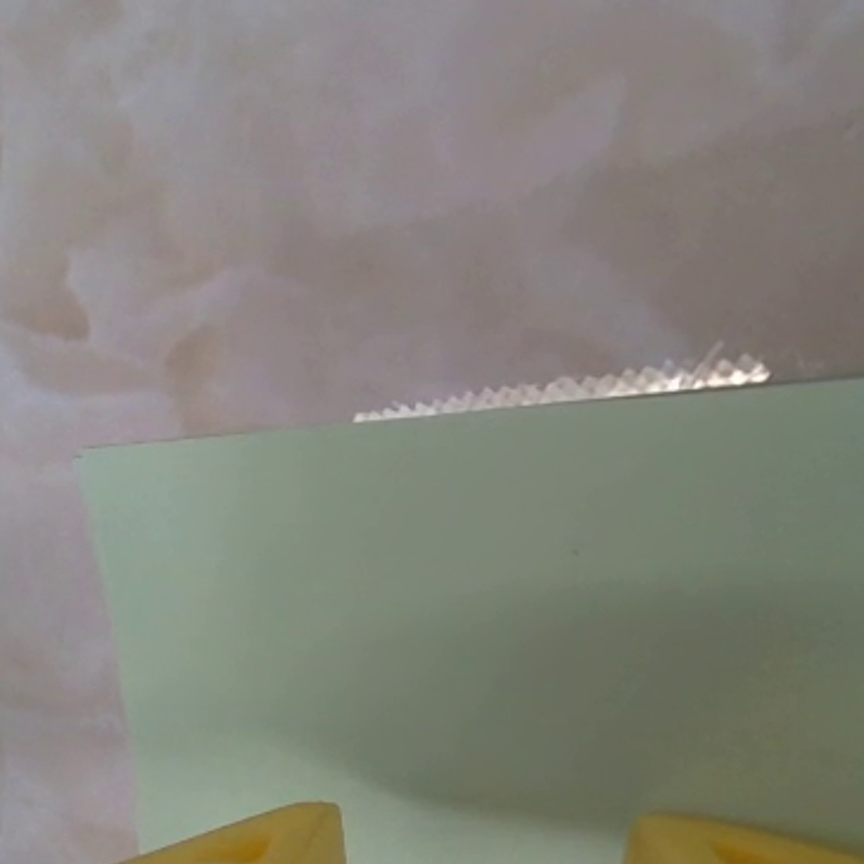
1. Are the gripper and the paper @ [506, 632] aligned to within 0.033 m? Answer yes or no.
yes
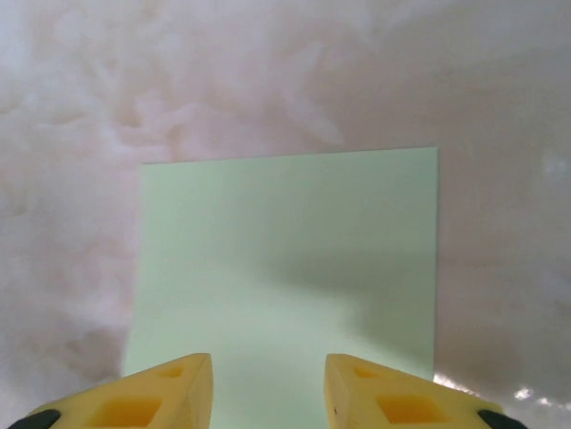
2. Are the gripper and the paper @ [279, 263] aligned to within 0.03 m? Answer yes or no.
yes
